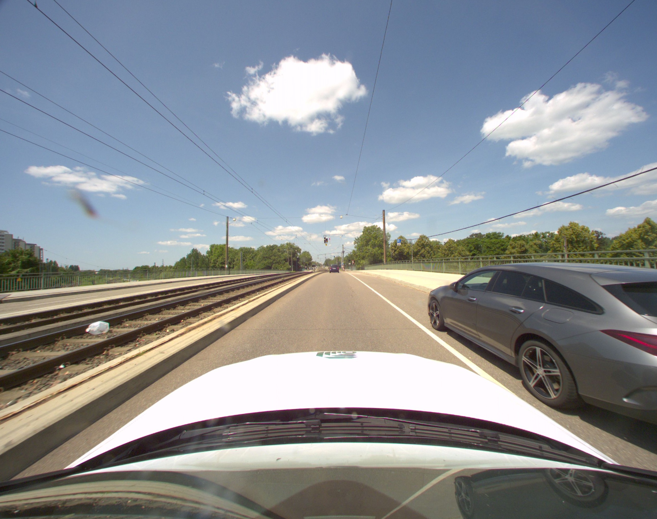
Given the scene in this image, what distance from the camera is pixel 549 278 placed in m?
2.78

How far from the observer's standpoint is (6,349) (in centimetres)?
393

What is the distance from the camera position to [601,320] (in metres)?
2.15

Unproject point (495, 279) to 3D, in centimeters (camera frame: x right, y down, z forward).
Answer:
(232, 30, 351)

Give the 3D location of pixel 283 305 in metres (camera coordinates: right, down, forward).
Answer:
(-1.75, 1.63, 8.62)

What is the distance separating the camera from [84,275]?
20478 millimetres

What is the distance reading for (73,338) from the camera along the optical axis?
4703mm

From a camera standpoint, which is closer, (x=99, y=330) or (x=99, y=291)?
(x=99, y=330)

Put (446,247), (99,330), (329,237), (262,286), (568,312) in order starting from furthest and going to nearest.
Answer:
(446,247) → (329,237) → (262,286) → (99,330) → (568,312)

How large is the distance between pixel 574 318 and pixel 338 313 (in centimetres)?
533

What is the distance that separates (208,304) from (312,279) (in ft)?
46.3

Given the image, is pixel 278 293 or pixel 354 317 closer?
pixel 354 317

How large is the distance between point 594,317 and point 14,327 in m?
10.7

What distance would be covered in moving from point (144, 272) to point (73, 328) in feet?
85.6

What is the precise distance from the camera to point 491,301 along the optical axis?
351 cm

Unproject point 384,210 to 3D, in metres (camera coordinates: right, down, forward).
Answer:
(9.77, -9.05, 46.98)

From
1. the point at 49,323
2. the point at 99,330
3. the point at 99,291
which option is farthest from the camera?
the point at 99,291

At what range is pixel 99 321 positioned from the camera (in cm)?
604

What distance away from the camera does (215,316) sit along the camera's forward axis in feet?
20.0

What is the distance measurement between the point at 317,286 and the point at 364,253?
204 ft

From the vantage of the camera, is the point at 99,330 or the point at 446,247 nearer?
the point at 99,330

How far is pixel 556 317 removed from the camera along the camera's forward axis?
2.42 metres

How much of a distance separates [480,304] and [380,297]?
6376 millimetres
